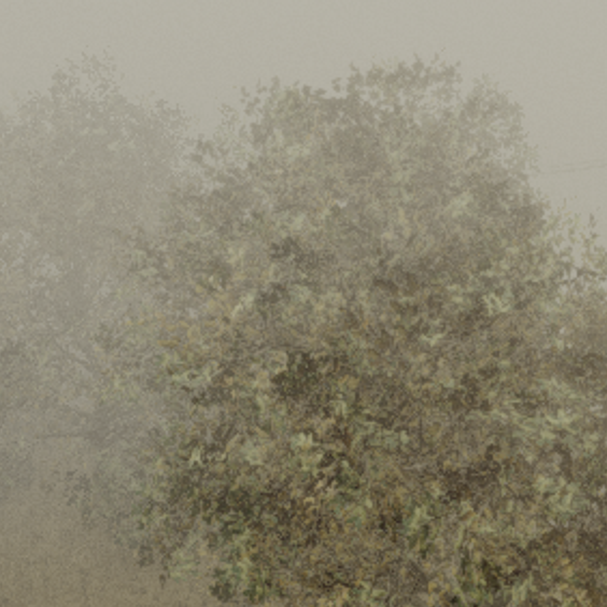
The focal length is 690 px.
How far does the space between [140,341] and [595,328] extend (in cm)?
967

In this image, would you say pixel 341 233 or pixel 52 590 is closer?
pixel 341 233

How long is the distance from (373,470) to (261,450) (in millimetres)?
1822

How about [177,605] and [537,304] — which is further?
[177,605]

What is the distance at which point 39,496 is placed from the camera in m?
32.6

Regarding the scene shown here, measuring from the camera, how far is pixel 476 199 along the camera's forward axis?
41.9ft

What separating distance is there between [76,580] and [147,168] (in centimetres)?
1418

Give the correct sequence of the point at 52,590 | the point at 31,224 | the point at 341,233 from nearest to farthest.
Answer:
the point at 341,233 → the point at 31,224 → the point at 52,590

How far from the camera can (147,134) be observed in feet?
76.5

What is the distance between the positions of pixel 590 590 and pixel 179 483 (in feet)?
22.5

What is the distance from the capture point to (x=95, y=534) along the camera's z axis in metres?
28.4

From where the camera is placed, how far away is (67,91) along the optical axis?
918 inches

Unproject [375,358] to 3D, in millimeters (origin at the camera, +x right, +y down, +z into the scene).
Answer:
(969, 597, 9216)

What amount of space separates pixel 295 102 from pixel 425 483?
692 cm

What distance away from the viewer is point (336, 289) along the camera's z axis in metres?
12.9

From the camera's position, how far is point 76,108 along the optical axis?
77.4ft

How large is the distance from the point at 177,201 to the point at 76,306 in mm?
13132

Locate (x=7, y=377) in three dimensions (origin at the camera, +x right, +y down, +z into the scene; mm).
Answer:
(-9436, 2013, 23902)

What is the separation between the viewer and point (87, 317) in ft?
93.3

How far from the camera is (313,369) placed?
8689 mm

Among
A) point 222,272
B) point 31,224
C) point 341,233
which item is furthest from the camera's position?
point 31,224

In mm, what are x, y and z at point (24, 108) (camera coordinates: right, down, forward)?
(-10076, -7288, 24802)

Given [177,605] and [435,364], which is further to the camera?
[177,605]
